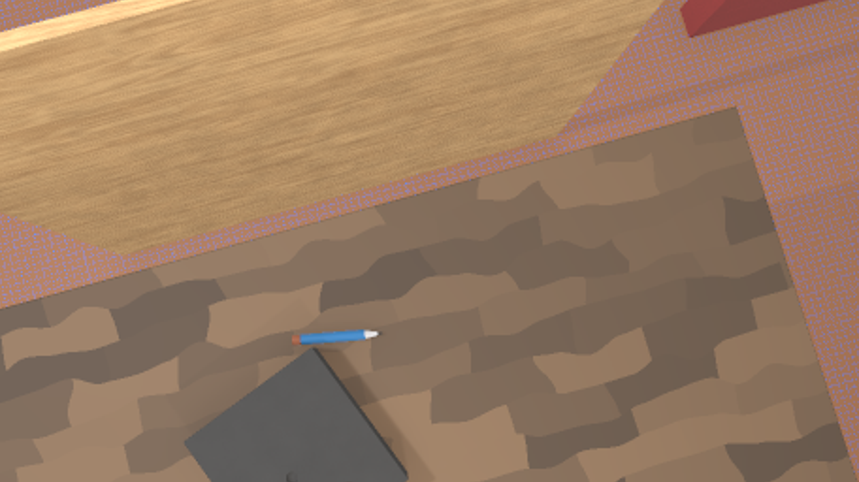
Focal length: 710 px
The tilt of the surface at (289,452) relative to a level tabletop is 0 degrees.
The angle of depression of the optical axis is 81 degrees.
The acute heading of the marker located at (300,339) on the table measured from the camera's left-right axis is 5 degrees.
